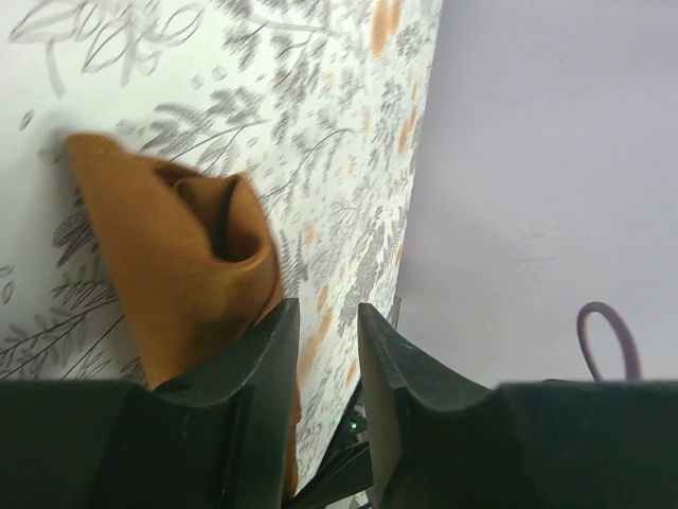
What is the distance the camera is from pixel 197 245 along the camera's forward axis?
11.2 cm

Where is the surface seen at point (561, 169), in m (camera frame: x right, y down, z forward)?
(0.321, -0.124, 0.572)

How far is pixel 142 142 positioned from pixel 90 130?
0.060 feet

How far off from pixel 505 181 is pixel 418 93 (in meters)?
0.207

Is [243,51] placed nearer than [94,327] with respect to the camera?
No

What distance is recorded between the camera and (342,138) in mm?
291

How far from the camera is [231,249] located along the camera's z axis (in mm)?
127

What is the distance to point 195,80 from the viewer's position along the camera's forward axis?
0.141 metres

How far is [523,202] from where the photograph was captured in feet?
2.013

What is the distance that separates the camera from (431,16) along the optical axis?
1.491ft

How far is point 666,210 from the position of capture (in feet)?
1.805

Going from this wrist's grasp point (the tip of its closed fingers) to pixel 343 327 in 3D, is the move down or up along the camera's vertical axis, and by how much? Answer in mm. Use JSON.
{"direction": "down", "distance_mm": 55}

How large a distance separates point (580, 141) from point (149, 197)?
23.48 inches

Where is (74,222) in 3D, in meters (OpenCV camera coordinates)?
(-0.070, -0.010, 0.112)

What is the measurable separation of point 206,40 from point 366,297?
404mm

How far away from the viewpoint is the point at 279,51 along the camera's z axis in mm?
185

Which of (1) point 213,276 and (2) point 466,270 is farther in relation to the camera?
(2) point 466,270

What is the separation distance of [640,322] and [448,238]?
0.323 m

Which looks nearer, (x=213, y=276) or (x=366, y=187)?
(x=213, y=276)

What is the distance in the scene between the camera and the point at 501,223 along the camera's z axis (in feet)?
2.110

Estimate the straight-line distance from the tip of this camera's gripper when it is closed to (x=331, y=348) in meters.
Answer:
0.276

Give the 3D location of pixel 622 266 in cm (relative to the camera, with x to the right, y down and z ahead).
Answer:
(43.2, 1.2, 60.8)

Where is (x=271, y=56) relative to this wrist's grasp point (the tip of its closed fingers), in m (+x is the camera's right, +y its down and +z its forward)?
(-0.024, -0.106, 0.032)

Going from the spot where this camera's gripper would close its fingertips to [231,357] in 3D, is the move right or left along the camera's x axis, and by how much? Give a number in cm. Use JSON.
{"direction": "left", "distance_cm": 2.0}

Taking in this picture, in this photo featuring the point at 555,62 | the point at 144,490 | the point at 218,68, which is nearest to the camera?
the point at 144,490

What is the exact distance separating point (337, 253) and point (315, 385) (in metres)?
0.133

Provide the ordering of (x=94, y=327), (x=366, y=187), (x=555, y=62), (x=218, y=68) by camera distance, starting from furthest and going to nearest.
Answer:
(x=555, y=62), (x=366, y=187), (x=218, y=68), (x=94, y=327)
